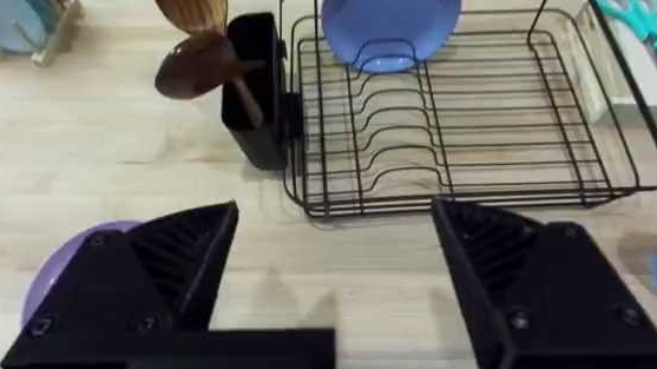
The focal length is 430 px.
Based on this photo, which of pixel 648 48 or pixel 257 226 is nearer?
pixel 257 226

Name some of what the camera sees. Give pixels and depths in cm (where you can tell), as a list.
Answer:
- rack (477,127): 55.7 cm
- plate (46,279)

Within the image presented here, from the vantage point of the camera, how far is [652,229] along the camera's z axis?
501mm

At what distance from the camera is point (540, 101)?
0.57 m

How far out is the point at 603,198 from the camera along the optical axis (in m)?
0.51

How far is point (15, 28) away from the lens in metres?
0.55

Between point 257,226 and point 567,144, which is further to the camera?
point 567,144

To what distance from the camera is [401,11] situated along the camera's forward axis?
1.786 feet

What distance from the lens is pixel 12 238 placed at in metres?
0.49

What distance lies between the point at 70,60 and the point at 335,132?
0.39 metres

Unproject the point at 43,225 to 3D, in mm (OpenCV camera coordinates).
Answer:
(-329, 47, 499)

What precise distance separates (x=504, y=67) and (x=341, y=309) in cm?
40.1

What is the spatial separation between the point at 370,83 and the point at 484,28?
7.86 inches

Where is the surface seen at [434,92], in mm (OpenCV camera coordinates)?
(144, -125, 580)

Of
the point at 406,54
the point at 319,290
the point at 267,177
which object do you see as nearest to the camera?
the point at 319,290

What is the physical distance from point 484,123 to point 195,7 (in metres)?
0.38

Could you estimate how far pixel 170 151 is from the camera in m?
0.54

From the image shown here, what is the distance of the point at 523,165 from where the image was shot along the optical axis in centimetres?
53.5
